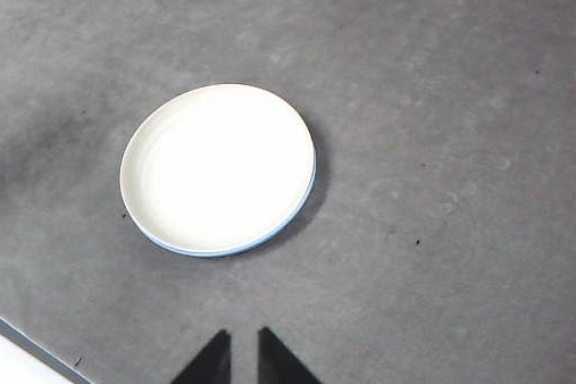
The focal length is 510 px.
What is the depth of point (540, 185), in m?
0.470
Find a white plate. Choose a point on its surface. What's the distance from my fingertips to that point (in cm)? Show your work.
Where the fingertips would meet: at (246, 346), depth ≈ 12.3 cm
White plate: at (216, 168), depth ≈ 54.6 cm
Ahead = object depth - fingertip depth = 54.6 - 12.3 = 42.3 cm
Right of the fingertips ≈ -2.8 cm
Down from the fingertips ≈ -8.8 cm
Distance = sqrt(ahead^2 + right^2 + down^2) = sqrt(42.3^2 + (-2.8)^2 + (-8.8)^2) = 43.3 cm
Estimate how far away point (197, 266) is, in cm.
50.2
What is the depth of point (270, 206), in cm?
50.6
